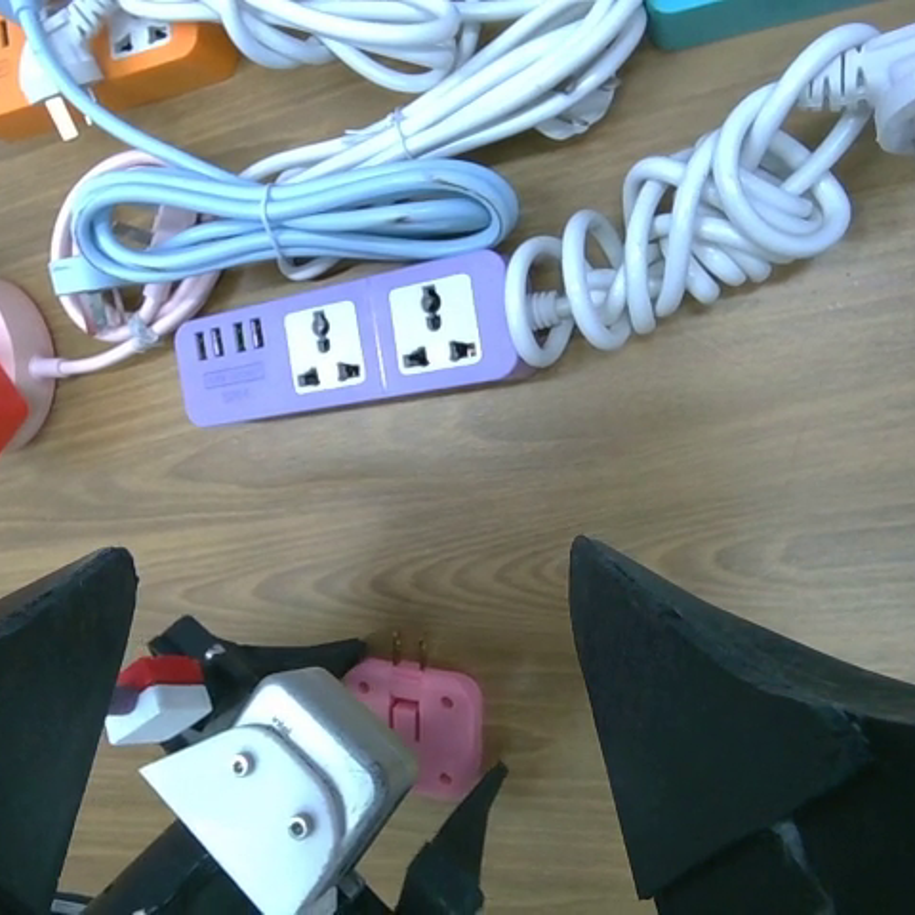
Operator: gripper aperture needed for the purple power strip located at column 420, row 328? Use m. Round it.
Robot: 0.05 metres
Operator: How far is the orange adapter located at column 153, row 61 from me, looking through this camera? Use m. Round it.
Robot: 0.33 metres
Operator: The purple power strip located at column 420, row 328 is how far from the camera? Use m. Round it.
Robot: 0.29 metres
